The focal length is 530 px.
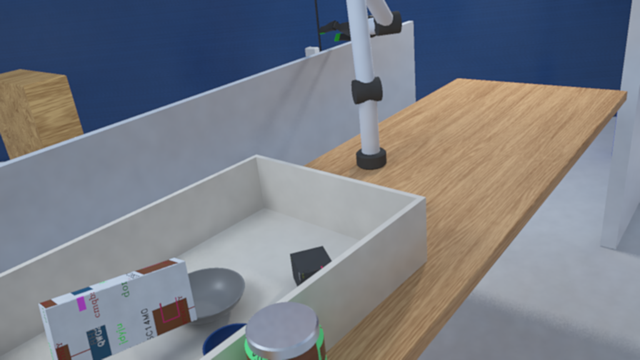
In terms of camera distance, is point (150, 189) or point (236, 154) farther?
point (236, 154)

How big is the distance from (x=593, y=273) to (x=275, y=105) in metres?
1.389

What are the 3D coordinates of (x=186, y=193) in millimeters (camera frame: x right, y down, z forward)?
(-244, 24, 979)

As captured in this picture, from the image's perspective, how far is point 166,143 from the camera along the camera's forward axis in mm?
1223

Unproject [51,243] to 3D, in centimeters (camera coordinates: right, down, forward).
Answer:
(-53.0, 12.6, 105.5)

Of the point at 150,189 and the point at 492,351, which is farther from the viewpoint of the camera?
the point at 492,351

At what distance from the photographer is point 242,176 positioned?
1.074 meters

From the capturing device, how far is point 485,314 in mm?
1866

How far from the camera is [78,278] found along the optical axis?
85.3 cm

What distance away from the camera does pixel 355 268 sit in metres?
0.740

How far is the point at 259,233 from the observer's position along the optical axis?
1.041 m

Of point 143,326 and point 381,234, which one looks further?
point 381,234

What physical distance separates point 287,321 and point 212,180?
511mm

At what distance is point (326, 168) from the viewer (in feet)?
4.280

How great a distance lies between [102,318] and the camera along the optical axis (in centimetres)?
66.9

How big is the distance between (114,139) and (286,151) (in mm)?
545

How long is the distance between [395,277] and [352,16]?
2.030 feet

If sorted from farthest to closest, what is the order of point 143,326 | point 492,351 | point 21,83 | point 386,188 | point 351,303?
point 21,83 → point 492,351 → point 386,188 → point 351,303 → point 143,326

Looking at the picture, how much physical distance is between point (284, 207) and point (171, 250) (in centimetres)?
24.0

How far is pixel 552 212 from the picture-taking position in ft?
8.052

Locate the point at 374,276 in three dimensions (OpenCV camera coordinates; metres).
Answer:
(0.080, 0.141, 0.783)

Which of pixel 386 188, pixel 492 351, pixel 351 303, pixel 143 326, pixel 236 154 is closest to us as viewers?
pixel 143 326

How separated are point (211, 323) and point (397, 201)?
1.155 ft
